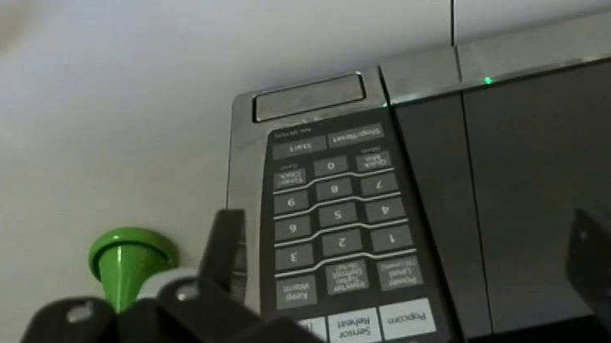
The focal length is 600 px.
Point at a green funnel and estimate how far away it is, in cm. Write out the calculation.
Pixel: (134, 253)
Edge pixels: (101, 282), (159, 233)
Apparent span = √((159 − 101)² + (282 − 233)²) = 76 px
True span ≈ 5.8 cm
Distance = focal length × true span / apparent span = 600 × 5.8 / 76 = 45.8 cm
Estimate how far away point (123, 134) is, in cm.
41.2
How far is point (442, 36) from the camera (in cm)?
37.5
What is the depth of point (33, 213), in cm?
45.4
